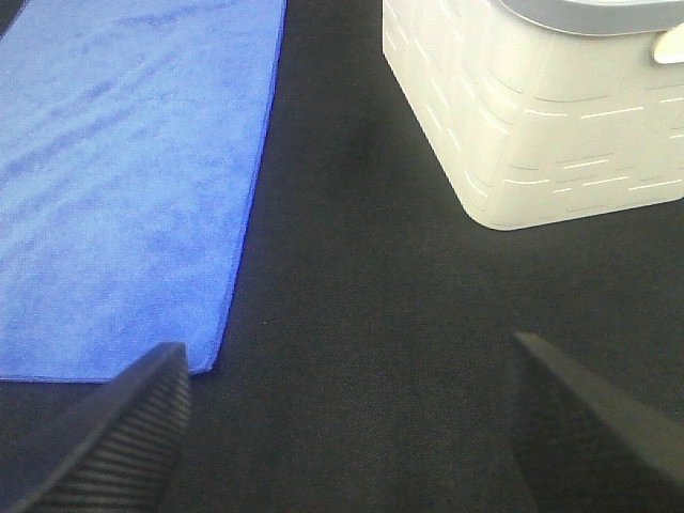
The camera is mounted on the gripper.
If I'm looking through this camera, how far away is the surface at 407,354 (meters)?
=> 0.374m
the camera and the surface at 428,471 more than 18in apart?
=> No
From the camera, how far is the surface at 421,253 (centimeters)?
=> 42.7cm
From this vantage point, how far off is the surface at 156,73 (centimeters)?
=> 58.3cm
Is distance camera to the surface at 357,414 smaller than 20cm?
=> No
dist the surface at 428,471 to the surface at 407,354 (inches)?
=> 3.0in
